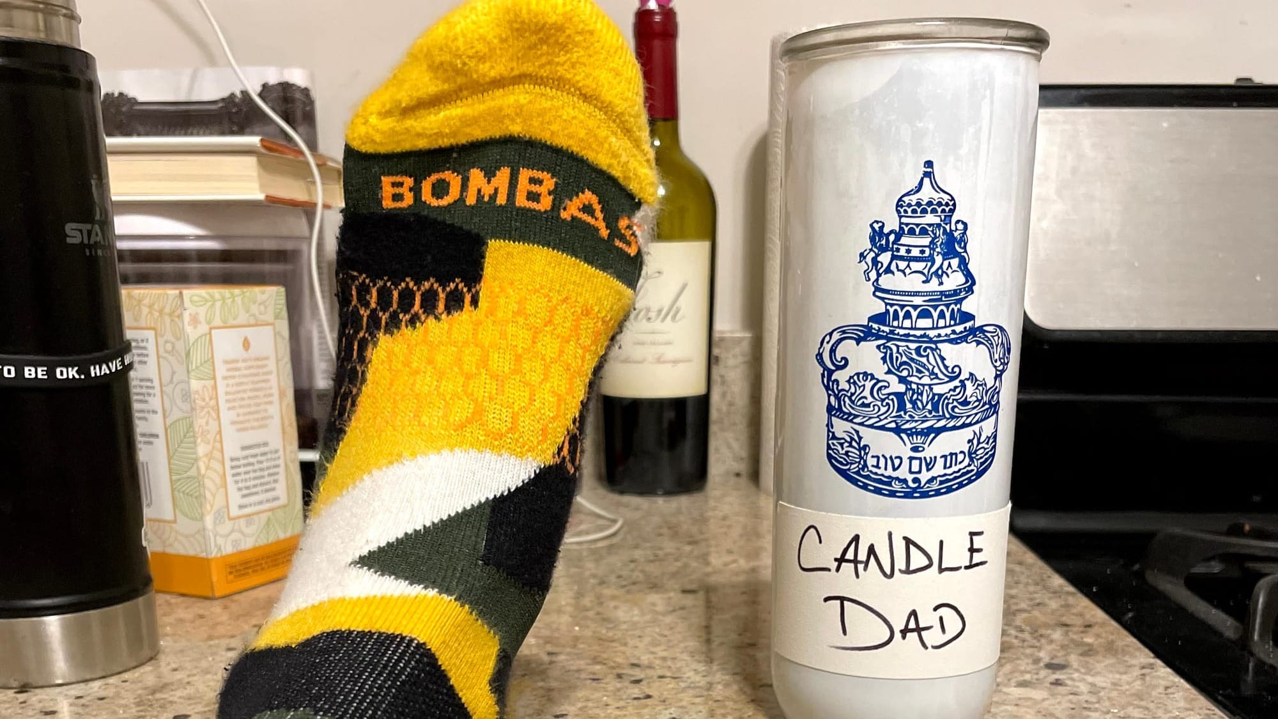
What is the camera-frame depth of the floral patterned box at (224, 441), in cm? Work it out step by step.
Edges: (202, 286), (230, 595)
Actual span across the line of sight: about 18.1 cm
Span in the image = sqrt((230 - 202)^2 + (595 - 286)^2) = 310 px
Focal length: about 790 px
Depth = focal length * actual span / span in the image = 790 * 18.1 / 310 = 46.1 cm
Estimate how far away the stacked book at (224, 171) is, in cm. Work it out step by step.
Edges: (108, 166), (342, 174)
Actual span across the line of sight: about 14.6 cm
Span in the image = sqrt((342 - 108)^2 + (174 - 166)^2) = 234 px
Depth = focal length * actual span / span in the image = 790 * 14.6 / 234 = 49.3 cm
